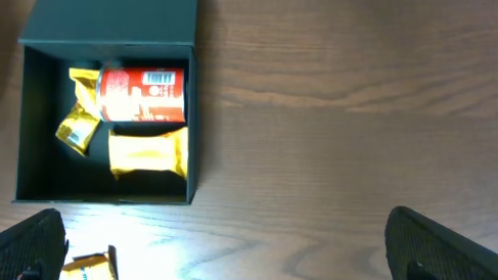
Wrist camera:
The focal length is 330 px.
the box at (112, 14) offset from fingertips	Left by 130mm, up by 13mm, forward by 336mm.
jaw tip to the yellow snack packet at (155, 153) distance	325mm.
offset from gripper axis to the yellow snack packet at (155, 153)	Left by 81mm, down by 146mm.
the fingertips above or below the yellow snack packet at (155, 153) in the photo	Below.
